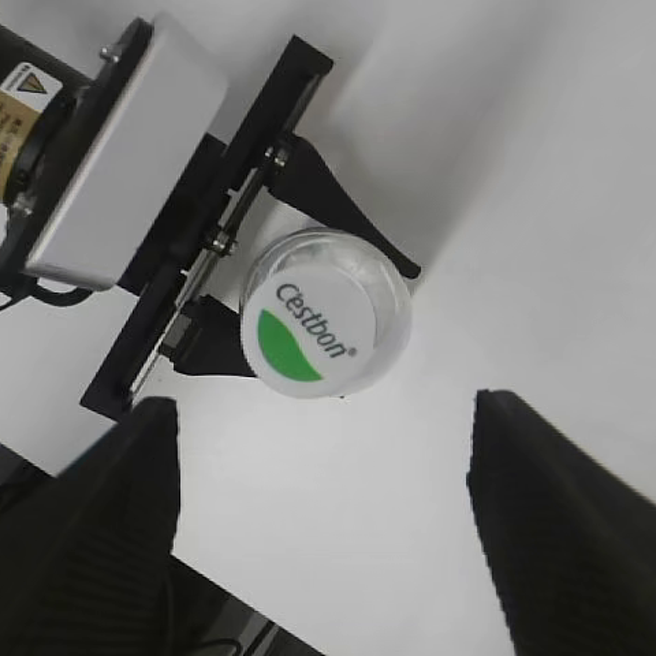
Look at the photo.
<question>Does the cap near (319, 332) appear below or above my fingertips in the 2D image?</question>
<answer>above</answer>
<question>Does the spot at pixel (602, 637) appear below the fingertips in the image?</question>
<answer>yes</answer>
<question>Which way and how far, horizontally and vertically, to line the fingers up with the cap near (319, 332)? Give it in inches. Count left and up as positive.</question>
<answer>[0.0, 0.3]</answer>
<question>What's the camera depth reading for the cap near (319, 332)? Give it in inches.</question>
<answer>5.6</answer>
